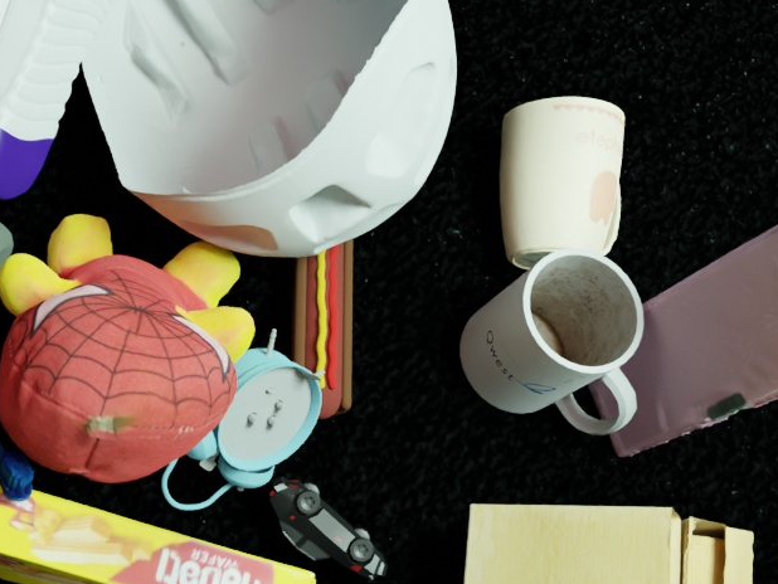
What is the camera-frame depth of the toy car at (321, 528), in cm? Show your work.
Edge pixels: (277, 481), (382, 577)
Physical size across the line of sight: about 9.0 cm
Size in pixels = sqrt((382 - 277)^2 + (577 - 481)^2) = 142 px
Focal length: about 1160 px
Depth = focal length * physical size / size in pixels = 1160 * 9.0 / 142 = 73.5 cm
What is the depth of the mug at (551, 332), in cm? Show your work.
Edge pixels: (460, 342), (640, 342)
Physical size across the line of sight: about 12.0 cm
Size in pixels = 640 - 460 = 180 px
Depth = focal length * physical size / size in pixels = 1160 * 12.0 / 180 = 77.3 cm
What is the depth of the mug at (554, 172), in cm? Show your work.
Edge pixels: (532, 101), (532, 266)
Physical size across the line of sight: about 11.8 cm
Size in pixels = 266 - 101 = 165 px
Depth = focal length * physical size / size in pixels = 1160 * 11.8 / 165 = 83.0 cm
